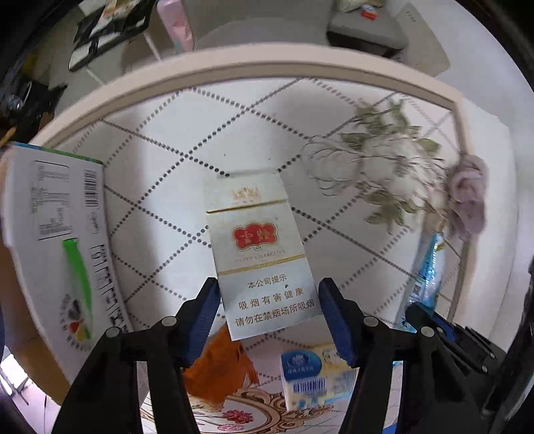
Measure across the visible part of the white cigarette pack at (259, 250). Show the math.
Actual size: about 5.3 cm
Opposite edges: (214, 260), (301, 242)
Apparent size = sqrt((301 - 214)^2 + (260 - 242)^2) = 89 px
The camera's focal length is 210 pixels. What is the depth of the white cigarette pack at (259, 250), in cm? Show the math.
Depth = focal length * actual size / apparent size = 210 * 5.3 / 89 = 12.5 cm
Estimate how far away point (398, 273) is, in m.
0.18
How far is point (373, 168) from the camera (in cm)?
16.6
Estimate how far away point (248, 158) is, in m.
0.16
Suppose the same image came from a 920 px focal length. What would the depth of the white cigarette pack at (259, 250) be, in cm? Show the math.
Depth = focal length * actual size / apparent size = 920 * 5.3 / 89 = 54.8 cm
